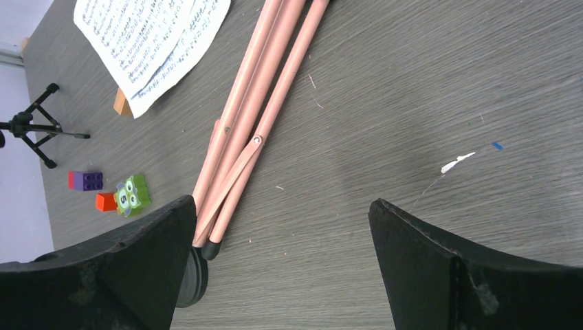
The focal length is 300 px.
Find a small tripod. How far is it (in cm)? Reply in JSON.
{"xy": [18, 126], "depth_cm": 53.1}
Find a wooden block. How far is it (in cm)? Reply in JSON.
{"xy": [120, 104], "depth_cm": 44.5}
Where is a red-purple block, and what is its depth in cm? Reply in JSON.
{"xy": [86, 181], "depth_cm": 51.1}
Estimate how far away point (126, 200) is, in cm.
45.5
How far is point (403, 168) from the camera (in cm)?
24.9
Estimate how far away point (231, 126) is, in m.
0.291
